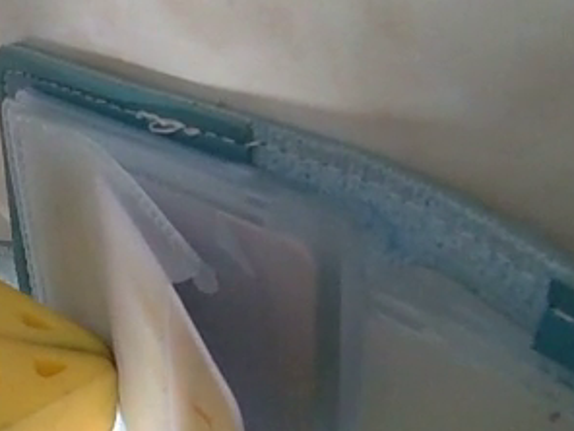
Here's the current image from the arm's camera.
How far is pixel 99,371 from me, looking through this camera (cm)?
11.6 cm

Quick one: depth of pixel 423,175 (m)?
0.082 m

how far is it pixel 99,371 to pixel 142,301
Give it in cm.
1.7 cm

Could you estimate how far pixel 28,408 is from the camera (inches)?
3.9 in

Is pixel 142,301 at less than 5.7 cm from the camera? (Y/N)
N

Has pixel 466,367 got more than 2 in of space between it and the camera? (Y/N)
Y

